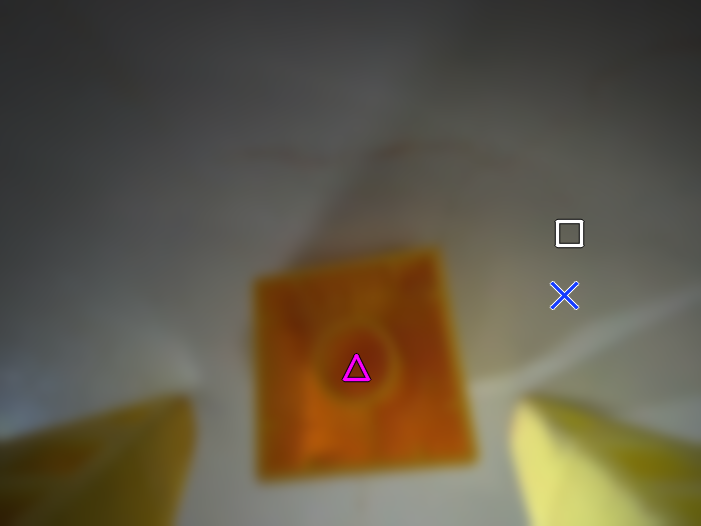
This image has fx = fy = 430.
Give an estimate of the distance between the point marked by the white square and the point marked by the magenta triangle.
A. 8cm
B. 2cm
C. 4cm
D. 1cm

C.

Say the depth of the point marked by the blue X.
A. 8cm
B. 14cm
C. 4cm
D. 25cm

A.

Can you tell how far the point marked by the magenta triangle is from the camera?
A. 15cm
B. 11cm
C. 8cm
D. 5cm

C.

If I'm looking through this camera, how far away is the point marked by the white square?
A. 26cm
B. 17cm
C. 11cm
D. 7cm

D.

